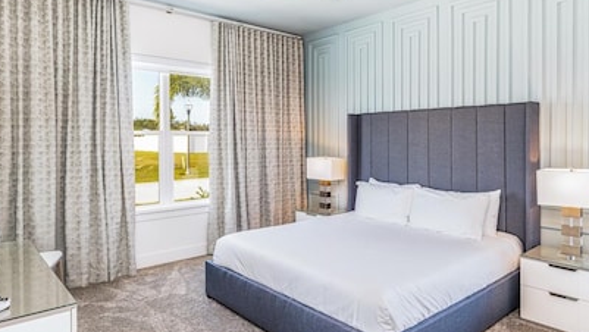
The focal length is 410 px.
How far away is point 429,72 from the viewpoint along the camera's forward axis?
157 inches

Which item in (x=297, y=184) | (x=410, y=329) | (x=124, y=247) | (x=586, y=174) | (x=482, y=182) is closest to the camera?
(x=410, y=329)

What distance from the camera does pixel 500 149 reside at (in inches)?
131

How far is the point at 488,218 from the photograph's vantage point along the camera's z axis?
10.7 feet

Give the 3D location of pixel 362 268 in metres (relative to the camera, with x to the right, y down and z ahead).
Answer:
(0.42, 0.62, 2.51)

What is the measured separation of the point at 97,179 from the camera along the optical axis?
397cm

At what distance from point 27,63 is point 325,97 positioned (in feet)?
10.2

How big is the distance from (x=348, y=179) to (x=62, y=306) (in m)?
3.38

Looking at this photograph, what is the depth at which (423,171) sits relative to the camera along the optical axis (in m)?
3.92

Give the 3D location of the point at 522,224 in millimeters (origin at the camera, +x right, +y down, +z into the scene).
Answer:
(1851, 469, 3210)

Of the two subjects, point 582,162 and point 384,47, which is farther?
point 384,47

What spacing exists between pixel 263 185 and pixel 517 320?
3.14 metres

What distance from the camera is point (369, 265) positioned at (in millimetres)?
2550

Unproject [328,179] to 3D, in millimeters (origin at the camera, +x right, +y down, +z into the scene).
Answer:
(404, 155, 4748)

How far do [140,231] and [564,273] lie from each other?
12.6 ft

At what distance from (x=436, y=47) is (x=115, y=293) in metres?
3.70

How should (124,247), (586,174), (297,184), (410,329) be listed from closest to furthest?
(410,329) → (586,174) → (124,247) → (297,184)

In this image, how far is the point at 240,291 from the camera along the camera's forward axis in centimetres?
307

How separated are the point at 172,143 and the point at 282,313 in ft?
8.80

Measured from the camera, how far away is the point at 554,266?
8.86 ft

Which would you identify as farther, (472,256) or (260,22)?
(260,22)

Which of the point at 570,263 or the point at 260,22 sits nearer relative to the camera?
the point at 570,263

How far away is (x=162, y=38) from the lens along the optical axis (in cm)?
441
